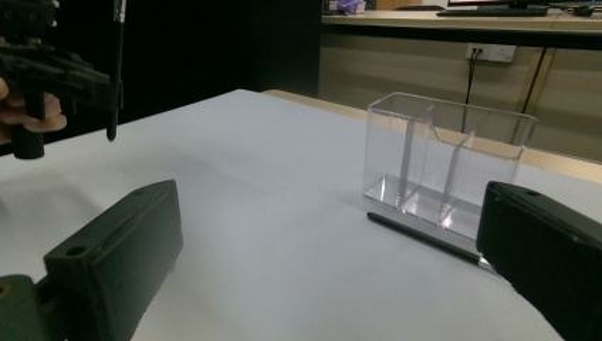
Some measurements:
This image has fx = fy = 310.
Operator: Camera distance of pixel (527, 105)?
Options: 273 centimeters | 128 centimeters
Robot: 128 centimeters
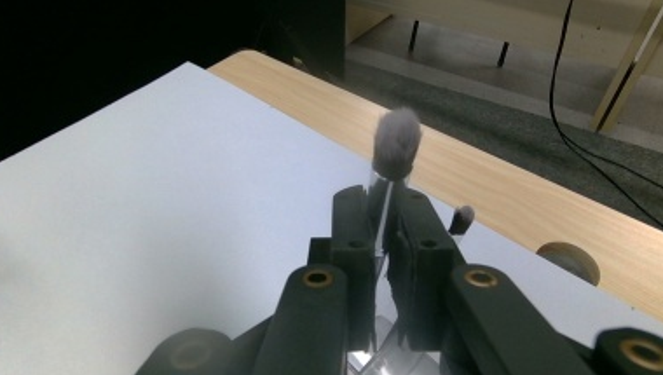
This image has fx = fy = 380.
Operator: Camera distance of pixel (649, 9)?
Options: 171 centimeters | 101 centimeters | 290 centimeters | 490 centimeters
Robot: 101 centimeters
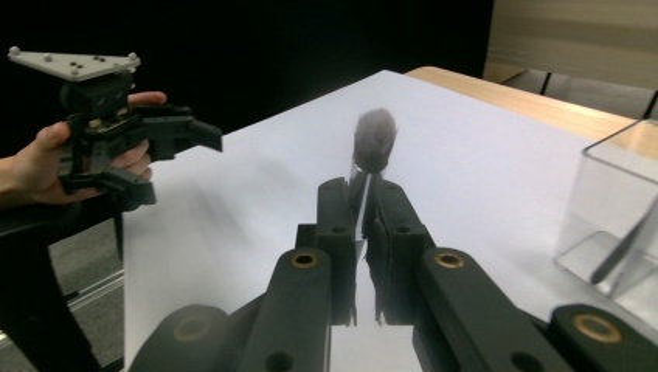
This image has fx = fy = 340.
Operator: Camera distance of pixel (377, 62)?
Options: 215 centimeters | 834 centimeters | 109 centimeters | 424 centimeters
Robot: 109 centimeters
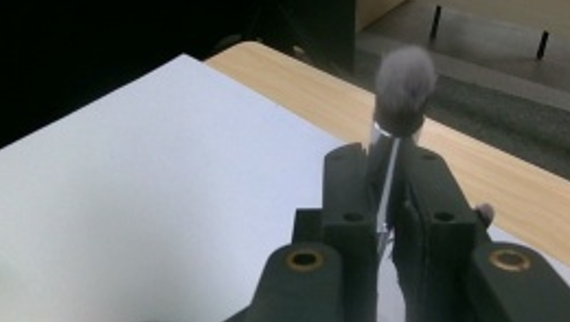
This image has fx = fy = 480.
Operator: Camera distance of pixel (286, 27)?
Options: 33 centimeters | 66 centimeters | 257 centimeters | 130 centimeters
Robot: 130 centimeters
